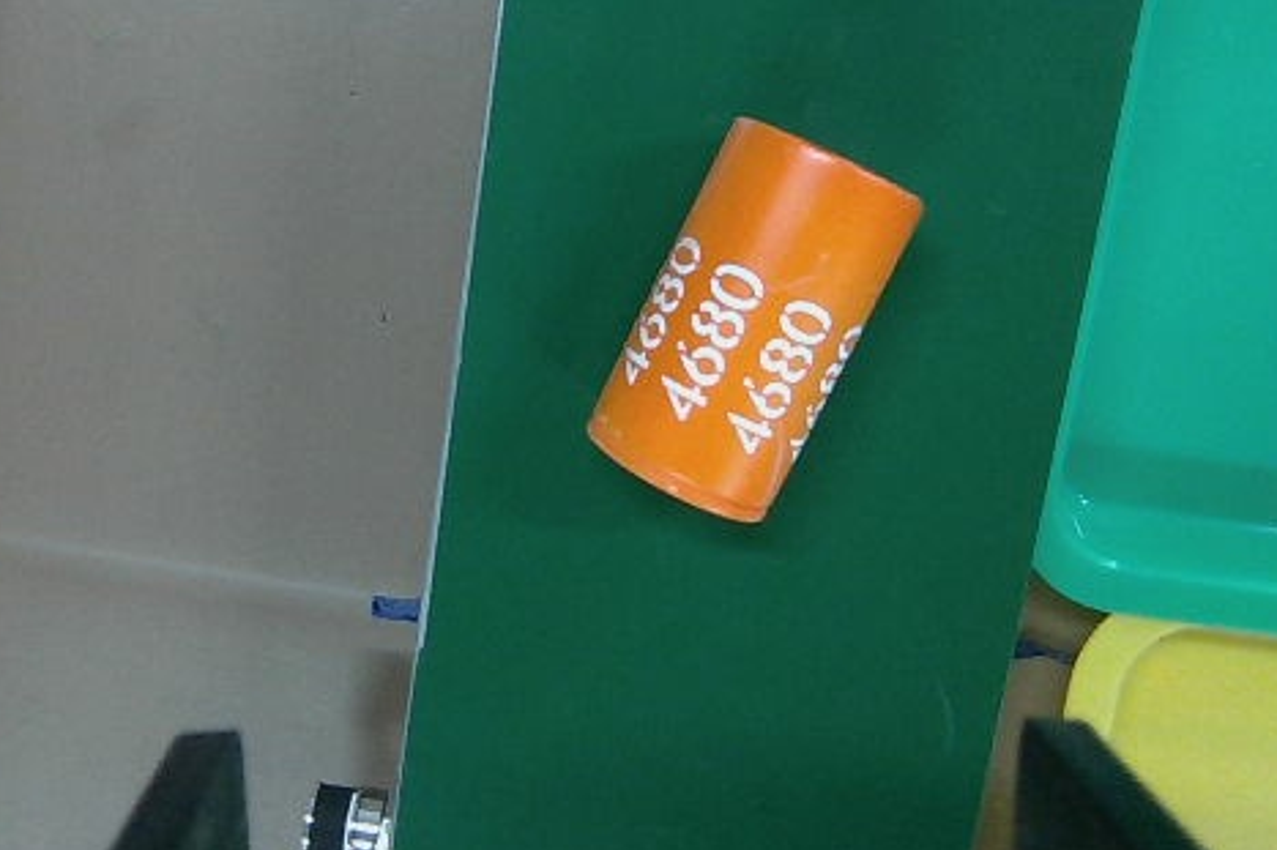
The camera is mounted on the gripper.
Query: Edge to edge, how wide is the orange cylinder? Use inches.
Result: 1.8 inches.
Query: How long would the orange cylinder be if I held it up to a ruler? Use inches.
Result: 3.3 inches.
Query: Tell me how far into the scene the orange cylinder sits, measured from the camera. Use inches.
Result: 10.7 inches.
